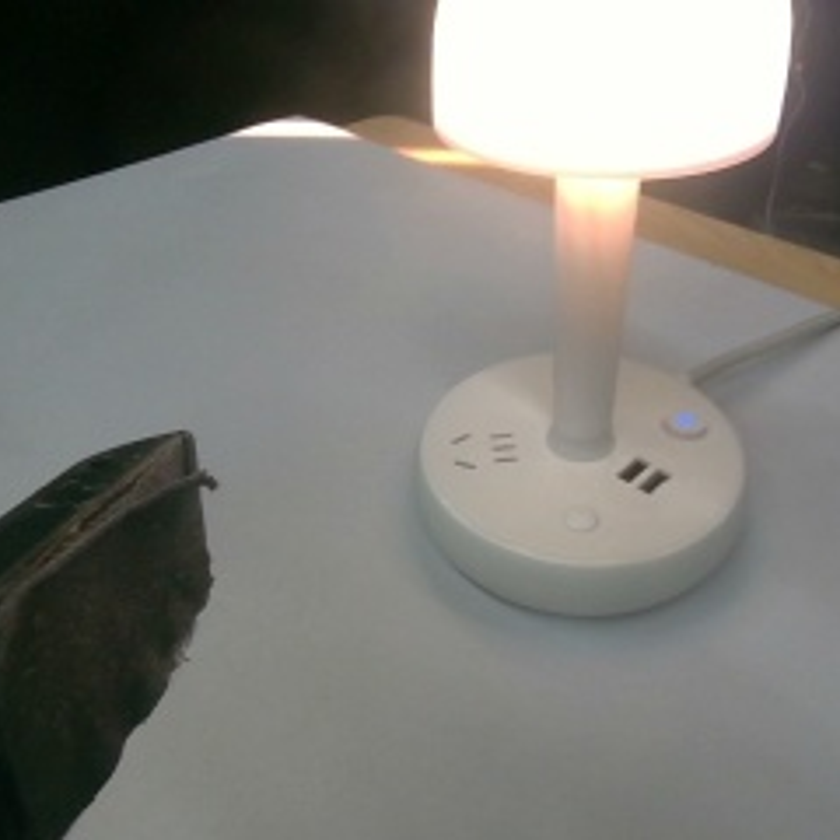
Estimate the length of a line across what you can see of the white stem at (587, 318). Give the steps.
True size: about 1.8 cm
Opposite edges: (561, 318), (620, 320)
Size in pixels = sqrt((620 - 561)^2 + (320 - 318)^2) = 59 px
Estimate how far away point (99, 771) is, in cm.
6.8
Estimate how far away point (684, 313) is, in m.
0.400
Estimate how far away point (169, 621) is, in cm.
8.0
